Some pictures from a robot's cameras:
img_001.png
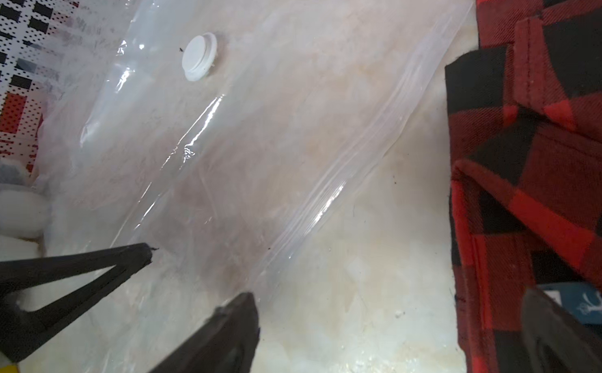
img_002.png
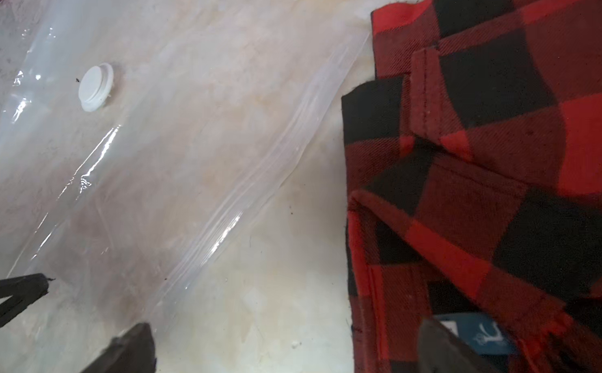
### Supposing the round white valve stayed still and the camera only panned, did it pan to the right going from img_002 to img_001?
no

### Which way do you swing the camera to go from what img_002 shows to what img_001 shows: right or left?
left

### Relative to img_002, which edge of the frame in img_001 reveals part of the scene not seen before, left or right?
left

